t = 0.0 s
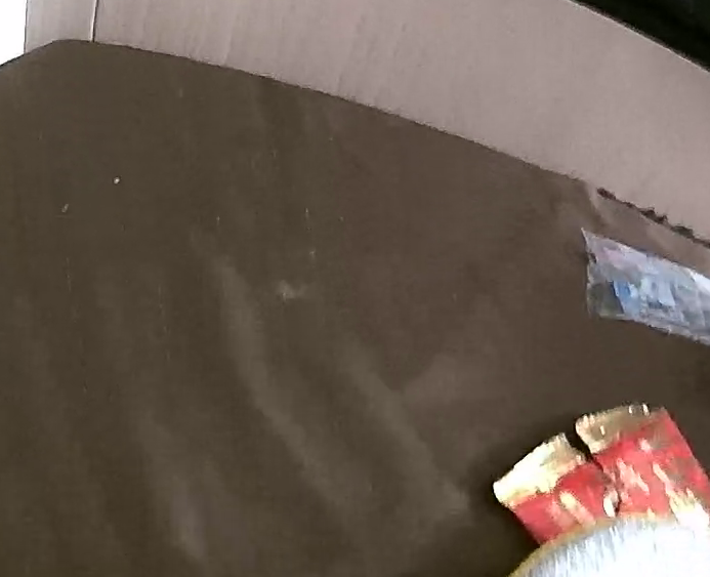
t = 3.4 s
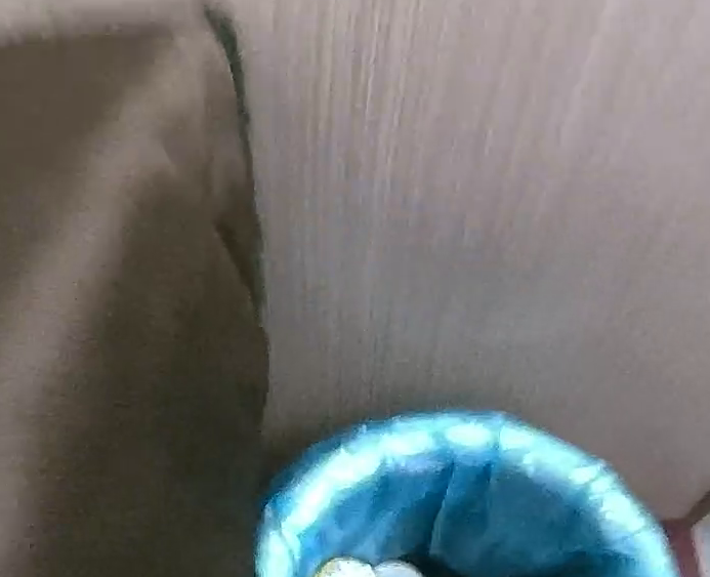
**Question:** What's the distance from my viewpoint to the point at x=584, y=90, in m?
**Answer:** About 0.218 m from the camera.

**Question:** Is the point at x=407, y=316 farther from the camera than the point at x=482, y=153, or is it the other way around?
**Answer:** The point at x=407, y=316 lies farther out.

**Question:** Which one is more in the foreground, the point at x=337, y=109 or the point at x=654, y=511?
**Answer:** Should be the point at x=337, y=109.

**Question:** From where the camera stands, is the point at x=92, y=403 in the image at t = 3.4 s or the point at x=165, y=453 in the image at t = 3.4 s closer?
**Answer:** The point at x=92, y=403 in the image at t = 3.4 s is nearer.

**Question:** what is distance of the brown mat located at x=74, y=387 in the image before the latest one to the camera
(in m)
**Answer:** It's about 0.170 m away.

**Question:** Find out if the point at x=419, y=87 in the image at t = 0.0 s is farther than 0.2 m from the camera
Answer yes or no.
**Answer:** Yes

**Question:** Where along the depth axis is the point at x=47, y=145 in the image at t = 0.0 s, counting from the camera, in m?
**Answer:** The depth is 0.261 m.

